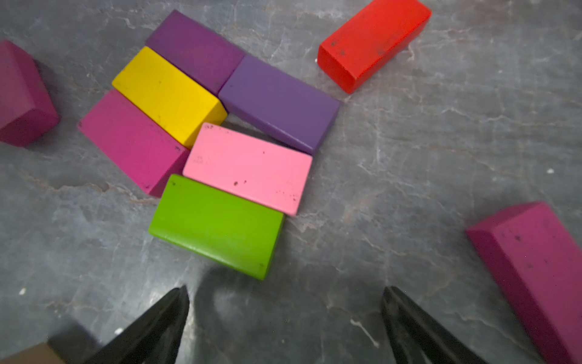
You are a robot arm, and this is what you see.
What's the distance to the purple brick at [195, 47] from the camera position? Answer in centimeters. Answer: about 12.0 centimeters
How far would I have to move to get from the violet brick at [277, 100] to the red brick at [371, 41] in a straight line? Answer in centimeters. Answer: about 6.1 centimeters
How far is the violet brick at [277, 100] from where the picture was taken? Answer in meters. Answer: about 0.108 meters
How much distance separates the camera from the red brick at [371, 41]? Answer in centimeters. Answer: about 11.2 centimeters
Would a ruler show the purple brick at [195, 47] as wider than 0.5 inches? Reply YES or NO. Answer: YES
